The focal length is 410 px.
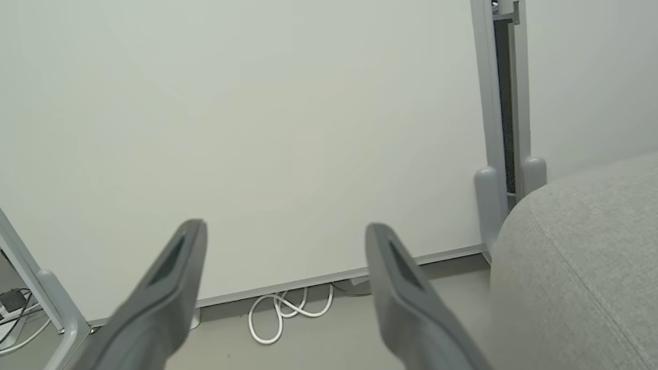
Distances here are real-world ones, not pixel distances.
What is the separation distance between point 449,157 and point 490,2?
0.244 meters

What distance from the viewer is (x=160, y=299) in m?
0.075

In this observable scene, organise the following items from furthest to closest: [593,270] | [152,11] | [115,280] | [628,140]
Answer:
[115,280]
[628,140]
[152,11]
[593,270]

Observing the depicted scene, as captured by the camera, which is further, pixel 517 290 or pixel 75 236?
pixel 75 236

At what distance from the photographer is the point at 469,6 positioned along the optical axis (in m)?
0.634

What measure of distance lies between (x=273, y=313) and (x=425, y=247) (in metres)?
0.365

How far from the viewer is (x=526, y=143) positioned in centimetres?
72.6

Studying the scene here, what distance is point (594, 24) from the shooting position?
643 millimetres

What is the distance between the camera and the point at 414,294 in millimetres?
84

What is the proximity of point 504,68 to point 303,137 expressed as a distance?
340mm

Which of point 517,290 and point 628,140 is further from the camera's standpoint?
point 628,140

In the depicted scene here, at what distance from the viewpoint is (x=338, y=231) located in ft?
2.602

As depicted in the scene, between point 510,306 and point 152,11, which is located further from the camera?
point 152,11

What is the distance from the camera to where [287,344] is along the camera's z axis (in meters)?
0.794

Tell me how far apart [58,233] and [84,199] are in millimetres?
116

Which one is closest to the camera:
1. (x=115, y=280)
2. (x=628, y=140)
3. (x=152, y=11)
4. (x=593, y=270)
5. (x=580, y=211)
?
(x=593, y=270)

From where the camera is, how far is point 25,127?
0.701 m

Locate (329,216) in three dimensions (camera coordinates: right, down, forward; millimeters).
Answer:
(-1, 61, 781)

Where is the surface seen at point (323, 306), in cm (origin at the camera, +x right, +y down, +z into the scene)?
(-1.3, 26.8, 86.9)

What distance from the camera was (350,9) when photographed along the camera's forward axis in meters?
0.632

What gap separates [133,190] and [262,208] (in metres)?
0.254

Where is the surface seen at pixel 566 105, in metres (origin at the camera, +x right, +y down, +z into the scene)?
(0.383, -0.129, 0.697)

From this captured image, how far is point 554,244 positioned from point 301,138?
17.32 inches
